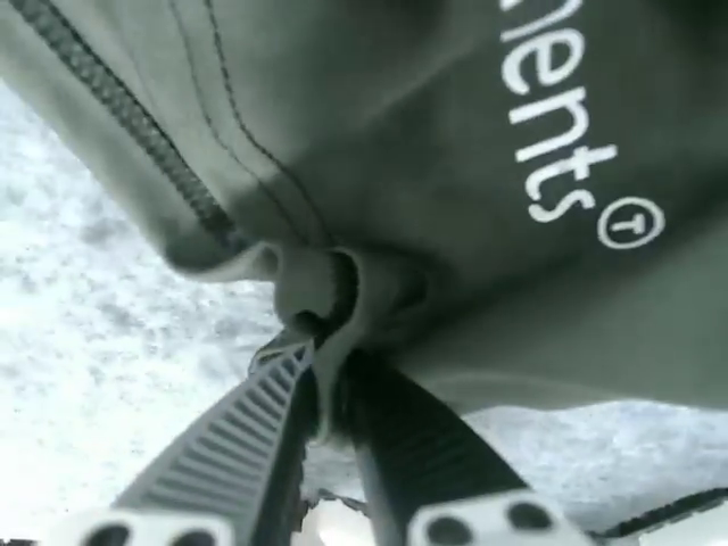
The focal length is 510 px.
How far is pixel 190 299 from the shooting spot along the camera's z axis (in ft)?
0.475

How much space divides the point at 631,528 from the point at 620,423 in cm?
10.3

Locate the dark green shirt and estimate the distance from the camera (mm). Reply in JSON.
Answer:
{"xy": [375, 102], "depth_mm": 97}

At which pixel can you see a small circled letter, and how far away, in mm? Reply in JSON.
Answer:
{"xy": [631, 222], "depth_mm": 110}

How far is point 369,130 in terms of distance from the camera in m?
0.101

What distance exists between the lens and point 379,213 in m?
0.114

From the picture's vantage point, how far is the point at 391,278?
116 millimetres

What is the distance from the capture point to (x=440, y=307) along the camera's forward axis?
128 millimetres

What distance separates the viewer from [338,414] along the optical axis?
125 millimetres

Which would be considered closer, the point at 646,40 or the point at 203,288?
the point at 646,40

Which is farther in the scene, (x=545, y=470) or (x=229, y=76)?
(x=545, y=470)

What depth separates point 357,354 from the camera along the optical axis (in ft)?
0.423

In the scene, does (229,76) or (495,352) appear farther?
(495,352)

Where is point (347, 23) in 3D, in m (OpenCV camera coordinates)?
(-0.002, -0.042, 0.086)

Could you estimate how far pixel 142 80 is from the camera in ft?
0.316

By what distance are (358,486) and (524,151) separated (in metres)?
0.170

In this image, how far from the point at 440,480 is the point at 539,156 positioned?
6.5 centimetres

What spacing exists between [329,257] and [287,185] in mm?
18

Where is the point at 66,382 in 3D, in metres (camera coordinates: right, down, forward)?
(-0.100, 0.037, 0.175)
